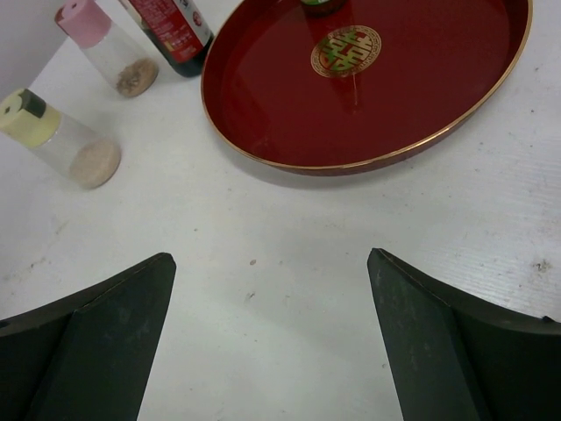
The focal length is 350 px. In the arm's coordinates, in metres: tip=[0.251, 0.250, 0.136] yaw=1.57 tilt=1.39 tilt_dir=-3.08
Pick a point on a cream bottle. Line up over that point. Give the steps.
Cream bottle: at (53, 136)
Going straight down, the gripper lands at: (334, 314)
Gap right in the picture ≈ -0.245 m
Gap up in the picture ≈ 0.176 m
Picture right, in the arm's axes = (cos(yaw), sin(yaw)) = (cos(1.57), sin(1.57)) = (0.001, 1.000)
Picture up, in the arm's axes = (-sin(yaw), cos(yaw)) = (-1.000, 0.001)
Move = gap right × picture right + gap up × picture up = -0.245 × (0.001, 1.000) + 0.176 × (-1.000, 0.001) = (-0.176, -0.245) m
Target = tip + move = (0.251, 0.250) + (-0.176, -0.245) = (0.075, 0.005) m
Distance to move = √((-0.176)² + (-0.245)²) = 0.302 m
Already lined up (within 0.02 m)? 0.302 ≥ 0.02, so no
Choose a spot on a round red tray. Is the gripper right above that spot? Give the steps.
Round red tray: at (263, 123)
Going straight down, the gripper lands at: (334, 314)
Gap right in the picture ≈ -0.051 m
Gap up in the picture ≈ 0.186 m
Picture right, in the arm's axes = (cos(yaw), sin(yaw)) = (cos(1.57), sin(1.57)) = (0.001, 1.000)
Picture up, in the arm's axes = (-sin(yaw), cos(yaw)) = (-1.000, 0.001)
Move = gap right × picture right + gap up × picture up = -0.051 × (0.001, 1.000) + 0.186 × (-1.000, 0.001) = (-0.186, -0.051) m
Target = tip + move = (0.251, 0.250) + (-0.186, -0.051) = (0.065, 0.199) m
Distance to move = √((-0.186)² + (-0.051)²) = 0.193 m
Lined up (within 0.02 m)? 0.193 ≥ 0.02, so no
